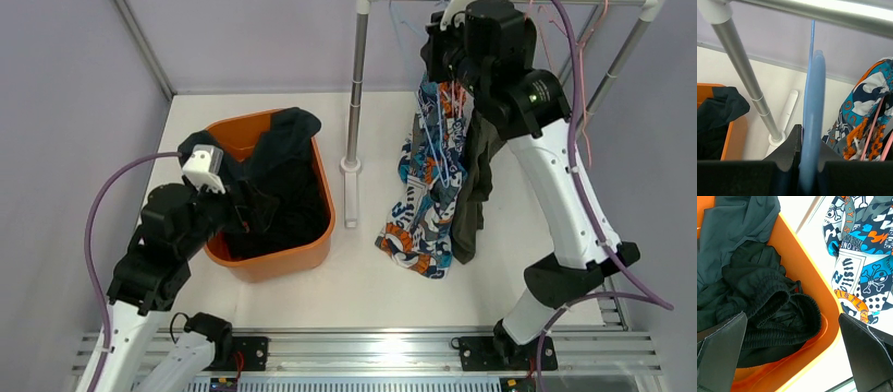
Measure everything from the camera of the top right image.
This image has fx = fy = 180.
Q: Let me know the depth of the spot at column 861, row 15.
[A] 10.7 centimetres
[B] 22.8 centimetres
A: A
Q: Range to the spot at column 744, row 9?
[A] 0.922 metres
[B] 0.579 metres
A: B
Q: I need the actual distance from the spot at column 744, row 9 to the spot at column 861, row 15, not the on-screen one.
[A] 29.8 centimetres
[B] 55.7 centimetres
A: B
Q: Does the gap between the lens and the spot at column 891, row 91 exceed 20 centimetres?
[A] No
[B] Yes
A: B
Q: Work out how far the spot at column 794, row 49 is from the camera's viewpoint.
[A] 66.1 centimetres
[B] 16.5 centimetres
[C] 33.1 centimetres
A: A
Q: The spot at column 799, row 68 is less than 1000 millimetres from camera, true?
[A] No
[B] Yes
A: B
